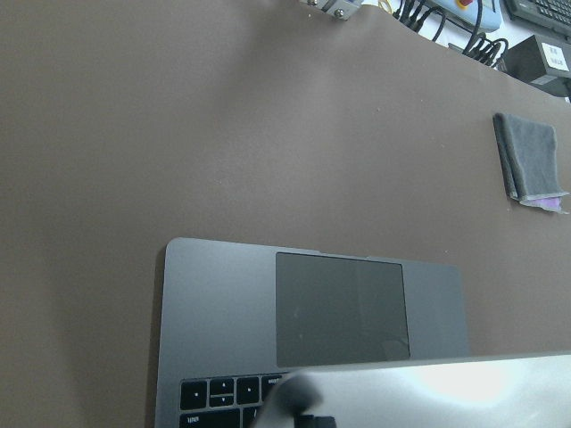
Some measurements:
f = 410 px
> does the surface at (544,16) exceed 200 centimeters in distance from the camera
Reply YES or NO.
NO
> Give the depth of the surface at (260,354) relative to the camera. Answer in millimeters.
Roughly 297 millimeters from the viewpoint.
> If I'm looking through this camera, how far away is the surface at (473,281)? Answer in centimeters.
The surface at (473,281) sits about 45.4 centimeters away.
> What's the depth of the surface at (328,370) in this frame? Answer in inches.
That's 6.7 inches.
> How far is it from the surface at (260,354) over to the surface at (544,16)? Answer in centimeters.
roughly 98.7 centimeters
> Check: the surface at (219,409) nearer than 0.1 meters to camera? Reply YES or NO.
NO
